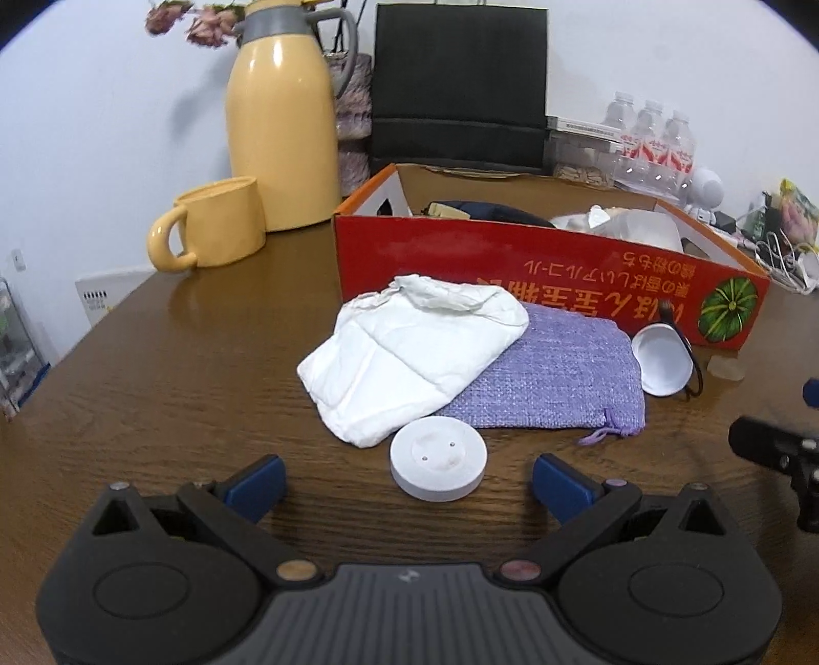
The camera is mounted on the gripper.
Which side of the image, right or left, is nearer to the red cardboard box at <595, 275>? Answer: right
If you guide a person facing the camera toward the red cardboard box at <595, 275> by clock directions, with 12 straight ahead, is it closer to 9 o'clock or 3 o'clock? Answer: 9 o'clock
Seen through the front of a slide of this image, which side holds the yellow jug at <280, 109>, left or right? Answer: left
